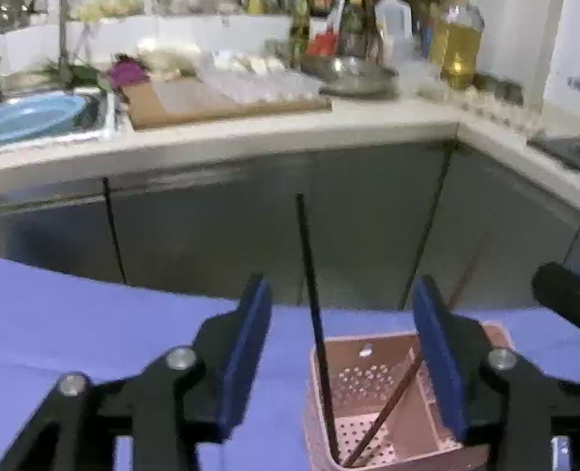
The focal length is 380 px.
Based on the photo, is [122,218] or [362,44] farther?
[362,44]

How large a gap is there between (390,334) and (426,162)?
66.1 cm

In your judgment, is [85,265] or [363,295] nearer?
[85,265]

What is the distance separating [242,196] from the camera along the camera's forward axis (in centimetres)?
66.4

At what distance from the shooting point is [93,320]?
1.291 ft

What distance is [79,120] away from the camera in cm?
58.3

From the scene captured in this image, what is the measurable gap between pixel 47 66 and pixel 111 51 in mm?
183

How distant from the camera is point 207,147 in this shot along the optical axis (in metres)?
0.581

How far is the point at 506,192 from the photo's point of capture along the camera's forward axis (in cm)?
72.9

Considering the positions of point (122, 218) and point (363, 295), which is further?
point (363, 295)

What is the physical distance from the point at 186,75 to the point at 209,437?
89.5 cm

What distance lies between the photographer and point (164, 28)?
2.891ft

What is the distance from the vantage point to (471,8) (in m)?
0.824

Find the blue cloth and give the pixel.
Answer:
(57, 332)

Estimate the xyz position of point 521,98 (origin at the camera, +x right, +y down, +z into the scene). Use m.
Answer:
(0.718, -0.423, 0.980)

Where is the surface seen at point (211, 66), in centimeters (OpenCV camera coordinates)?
(-18.5, -37.3, 78.9)

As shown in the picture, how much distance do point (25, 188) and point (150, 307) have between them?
29.5 cm

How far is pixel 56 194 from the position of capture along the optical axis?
0.518 m
